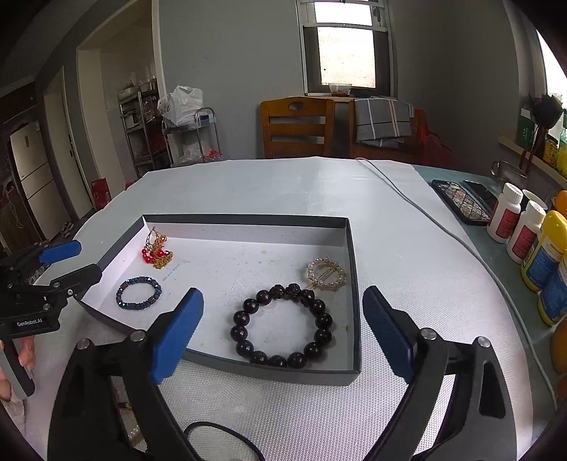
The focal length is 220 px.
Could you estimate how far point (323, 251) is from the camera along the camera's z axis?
0.817 ft

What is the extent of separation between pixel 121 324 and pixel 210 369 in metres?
0.086

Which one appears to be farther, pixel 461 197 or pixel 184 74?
pixel 184 74

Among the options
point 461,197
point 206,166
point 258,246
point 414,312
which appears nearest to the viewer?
point 414,312

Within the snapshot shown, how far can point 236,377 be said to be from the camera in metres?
0.142

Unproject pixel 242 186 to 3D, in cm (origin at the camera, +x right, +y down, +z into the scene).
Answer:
(-7.6, -9.2, 42.4)

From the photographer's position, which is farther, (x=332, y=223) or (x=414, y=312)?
(x=332, y=223)

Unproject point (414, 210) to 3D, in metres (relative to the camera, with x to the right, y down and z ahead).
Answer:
(0.217, -0.036, 0.307)

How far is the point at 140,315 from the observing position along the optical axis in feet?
0.609

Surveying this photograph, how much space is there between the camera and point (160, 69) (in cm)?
98.4

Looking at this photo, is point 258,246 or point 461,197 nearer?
point 258,246

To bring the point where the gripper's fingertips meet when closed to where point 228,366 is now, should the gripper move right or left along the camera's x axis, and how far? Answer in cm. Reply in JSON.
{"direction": "left", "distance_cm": 3.7}

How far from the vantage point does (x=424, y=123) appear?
31.63 inches

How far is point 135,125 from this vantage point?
5.939ft

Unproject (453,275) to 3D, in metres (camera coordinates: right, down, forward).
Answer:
(0.205, 0.051, 0.196)

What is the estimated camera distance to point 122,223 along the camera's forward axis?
1.169 ft

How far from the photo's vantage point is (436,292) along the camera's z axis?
7.23 inches

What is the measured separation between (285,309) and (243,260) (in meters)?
0.083

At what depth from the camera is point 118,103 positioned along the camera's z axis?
5.226 feet

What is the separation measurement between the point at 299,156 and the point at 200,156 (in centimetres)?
54.6

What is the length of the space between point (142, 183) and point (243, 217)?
0.468 meters

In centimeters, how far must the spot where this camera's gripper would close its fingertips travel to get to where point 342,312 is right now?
8.4

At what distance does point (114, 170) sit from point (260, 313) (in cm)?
252.2

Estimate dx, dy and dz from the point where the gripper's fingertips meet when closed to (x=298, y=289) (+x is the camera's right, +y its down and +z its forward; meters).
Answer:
(0.015, 0.015, 0.065)

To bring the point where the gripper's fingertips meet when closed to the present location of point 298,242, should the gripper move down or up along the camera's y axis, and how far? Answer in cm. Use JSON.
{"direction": "up", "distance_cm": 2.5}

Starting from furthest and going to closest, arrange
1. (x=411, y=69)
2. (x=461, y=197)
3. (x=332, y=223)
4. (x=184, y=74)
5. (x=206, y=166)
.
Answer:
(x=184, y=74), (x=411, y=69), (x=206, y=166), (x=461, y=197), (x=332, y=223)

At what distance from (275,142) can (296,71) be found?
44.2cm
